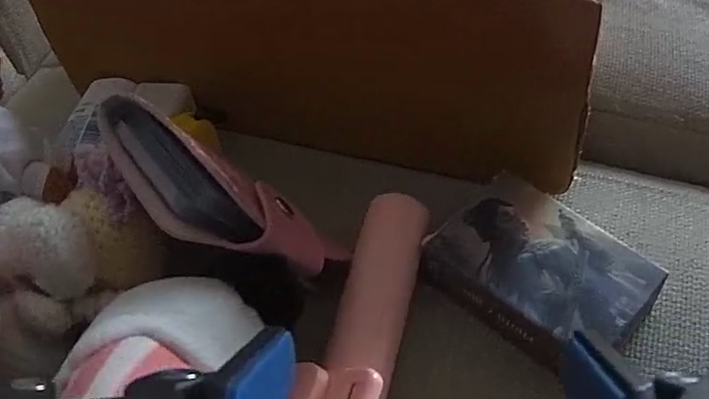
(1) Suppose the pink stick near x=382, y=284 and the dark book near x=534, y=277 switched positions. On which side of the dark book near x=534, y=277 would the pink stick near x=382, y=284 then be, right or left?
Solution: Right.
(2) Picture this frame reflected across its vertical center line. On which side of the dark book near x=534, y=277, right or left, does the pink stick near x=382, y=284 land?
Solution: Right.
